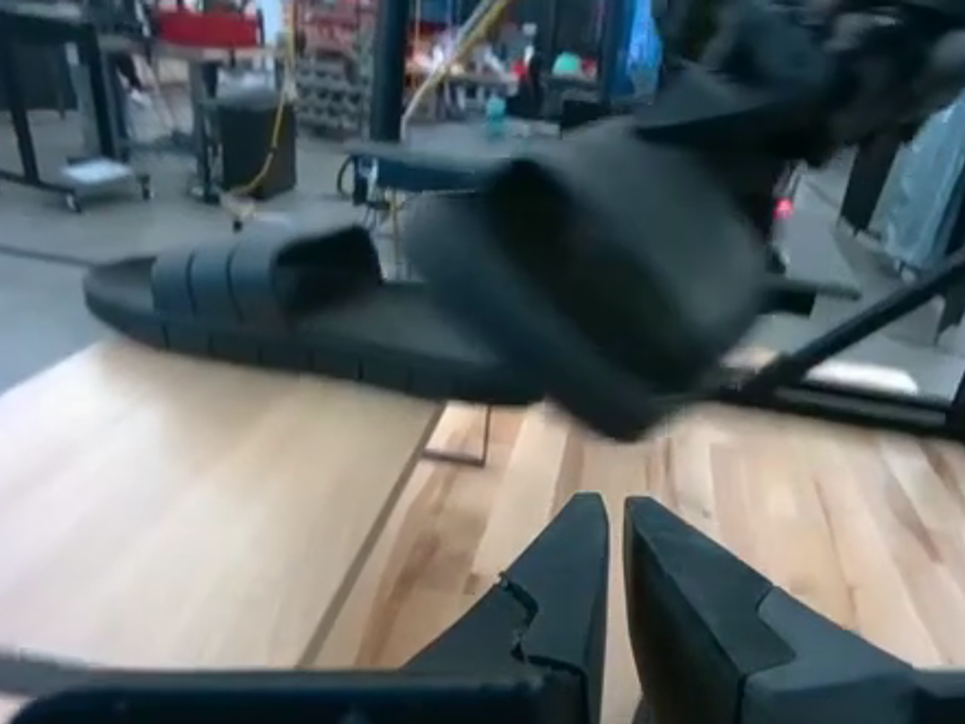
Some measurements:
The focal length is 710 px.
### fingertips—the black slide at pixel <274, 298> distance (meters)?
0.315 meters

